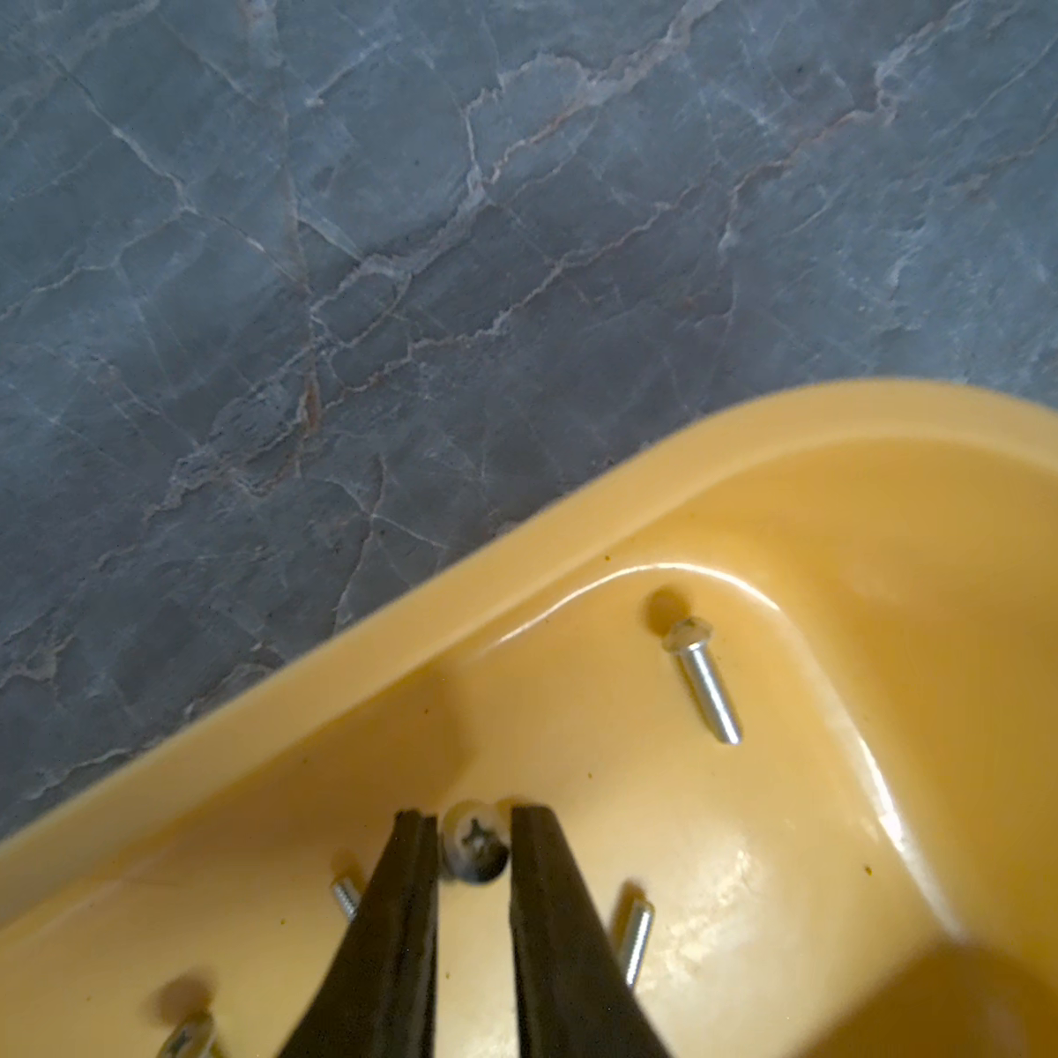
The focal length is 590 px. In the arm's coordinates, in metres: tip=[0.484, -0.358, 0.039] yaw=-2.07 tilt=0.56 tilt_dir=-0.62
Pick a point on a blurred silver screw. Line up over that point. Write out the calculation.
Blurred silver screw: at (473, 844)
Where the gripper would land: (458, 805)
Error right in the image ≈ 0.002 m
Error up in the image ≈ -0.006 m
Image right, in the arm's axes = (cos(yaw), sin(yaw)) = (cos(-2.07), sin(-2.07)) = (-0.479, -0.878)
Image up, in the arm's axes = (-sin(yaw), cos(yaw)) = (0.878, -0.479)
Move = error right * image right + error up * image up = 0.002 * (-0.479, -0.878) + (-0.006) * (0.878, -0.479) = (-0.006, 0.001) m
Target = tip + move = (0.484, -0.358) + (-0.006, 0.001) = (0.478, -0.357) m
Length of the move = sqrt((-0.006)^2 + 0.001^2) = 0.006 m
Lined up before moving (within 0.02 m)? 0.006 < 0.02, so yes
